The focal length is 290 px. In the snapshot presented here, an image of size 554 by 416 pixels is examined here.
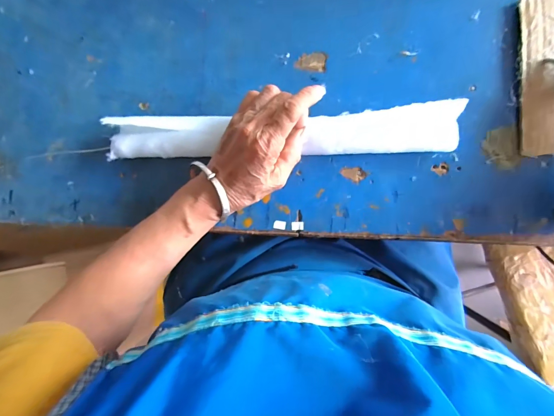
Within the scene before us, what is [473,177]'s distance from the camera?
283mm

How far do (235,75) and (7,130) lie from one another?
0.260 meters

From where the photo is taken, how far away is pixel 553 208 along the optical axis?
28.0 cm

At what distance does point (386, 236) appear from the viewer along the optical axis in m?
0.295

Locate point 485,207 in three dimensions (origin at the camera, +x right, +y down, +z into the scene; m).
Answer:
(0.207, 0.000, 0.284)

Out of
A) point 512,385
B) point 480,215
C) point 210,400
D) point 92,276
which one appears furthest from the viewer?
point 480,215

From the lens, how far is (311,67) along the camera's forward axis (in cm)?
29.3

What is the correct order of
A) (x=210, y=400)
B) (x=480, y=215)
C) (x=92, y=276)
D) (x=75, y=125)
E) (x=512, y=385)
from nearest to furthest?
(x=210, y=400) → (x=512, y=385) → (x=92, y=276) → (x=480, y=215) → (x=75, y=125)

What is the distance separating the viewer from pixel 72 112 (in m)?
0.312

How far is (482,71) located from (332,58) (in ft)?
0.482

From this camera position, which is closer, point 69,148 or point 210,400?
point 210,400

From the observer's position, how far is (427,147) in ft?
0.887

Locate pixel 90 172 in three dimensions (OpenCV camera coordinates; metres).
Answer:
(-0.204, -0.039, 0.312)

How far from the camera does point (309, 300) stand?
0.637ft

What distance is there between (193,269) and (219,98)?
206 millimetres

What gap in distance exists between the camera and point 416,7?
0.918 feet

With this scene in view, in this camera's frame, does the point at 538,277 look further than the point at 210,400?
Yes

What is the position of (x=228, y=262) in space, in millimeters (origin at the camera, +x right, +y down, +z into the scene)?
(-60, 67, 355)

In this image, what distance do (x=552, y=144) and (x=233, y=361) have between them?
33.9 cm

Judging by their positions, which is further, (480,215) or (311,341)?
(480,215)

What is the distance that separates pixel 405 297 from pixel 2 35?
1.601 feet

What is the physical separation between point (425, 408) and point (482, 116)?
10.74 inches

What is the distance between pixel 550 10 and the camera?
267mm
